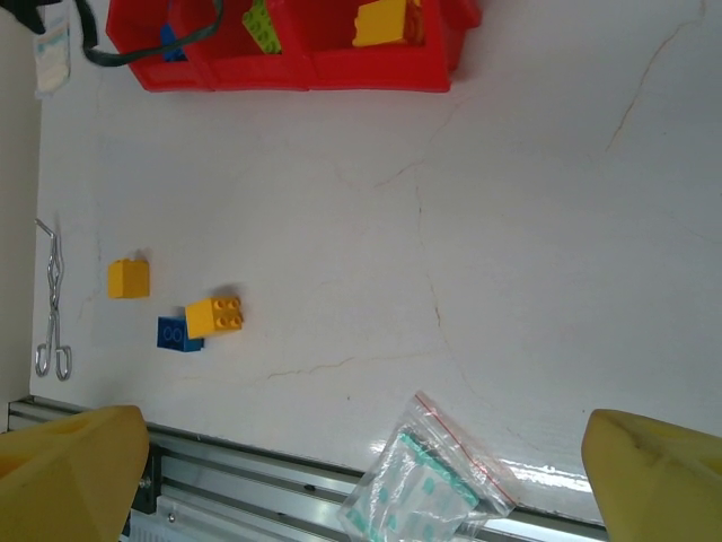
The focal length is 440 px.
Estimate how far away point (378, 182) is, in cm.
34.2
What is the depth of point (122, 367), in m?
0.53
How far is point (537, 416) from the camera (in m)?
0.27
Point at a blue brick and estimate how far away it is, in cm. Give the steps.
Position in the image: (176, 337)
Endpoints: (179, 316), (179, 351)
Span in the image = 351 - 316 = 35 px
True span ~ 3.4 cm
Distance = focal length * true span / span in the image = 440 * 3.4 / 35 = 42.7 cm
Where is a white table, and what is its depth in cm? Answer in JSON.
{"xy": [451, 226], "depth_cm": 30.7}
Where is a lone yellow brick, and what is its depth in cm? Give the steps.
Position in the image: (129, 278)
Endpoints: (107, 278), (149, 278)
Span in the image = 149 - 107 = 42 px
True span ~ 4.5 cm
Distance = focal length * true span / span in the image = 440 * 4.5 / 42 = 47.1 cm
